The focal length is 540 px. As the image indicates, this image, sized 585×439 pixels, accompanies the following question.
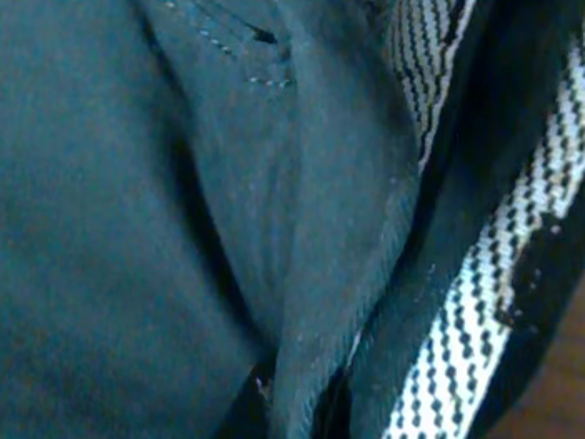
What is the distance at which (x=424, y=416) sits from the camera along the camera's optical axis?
61 mm

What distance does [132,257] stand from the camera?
13.0 centimetres

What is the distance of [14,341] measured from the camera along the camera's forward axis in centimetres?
13.9

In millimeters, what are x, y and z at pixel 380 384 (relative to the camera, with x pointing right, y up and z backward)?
(11, -21, -69)

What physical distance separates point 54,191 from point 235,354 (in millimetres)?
64

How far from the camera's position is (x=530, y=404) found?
94 millimetres

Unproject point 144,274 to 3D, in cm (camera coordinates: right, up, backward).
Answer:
(-3.4, -1.3, -12.8)

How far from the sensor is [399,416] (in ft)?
0.209

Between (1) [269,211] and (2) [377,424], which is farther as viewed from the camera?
(1) [269,211]

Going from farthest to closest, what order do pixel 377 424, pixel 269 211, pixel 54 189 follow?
1. pixel 54 189
2. pixel 269 211
3. pixel 377 424

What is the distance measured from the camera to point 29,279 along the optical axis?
0.140 meters

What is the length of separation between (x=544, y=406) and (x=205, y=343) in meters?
0.068

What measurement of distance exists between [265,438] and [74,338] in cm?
8.0

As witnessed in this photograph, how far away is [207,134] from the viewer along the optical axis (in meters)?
0.128

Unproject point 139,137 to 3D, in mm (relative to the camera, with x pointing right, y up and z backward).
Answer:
(-36, 20, -131)

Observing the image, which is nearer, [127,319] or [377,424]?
[377,424]

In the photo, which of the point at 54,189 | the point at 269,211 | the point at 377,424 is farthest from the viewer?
the point at 54,189

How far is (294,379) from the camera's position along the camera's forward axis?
0.078 m

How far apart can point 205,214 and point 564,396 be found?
0.269ft

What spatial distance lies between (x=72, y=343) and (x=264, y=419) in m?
0.076

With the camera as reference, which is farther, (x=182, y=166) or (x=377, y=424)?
(x=182, y=166)

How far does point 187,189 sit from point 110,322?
0.036 meters

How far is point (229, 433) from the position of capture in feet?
0.230
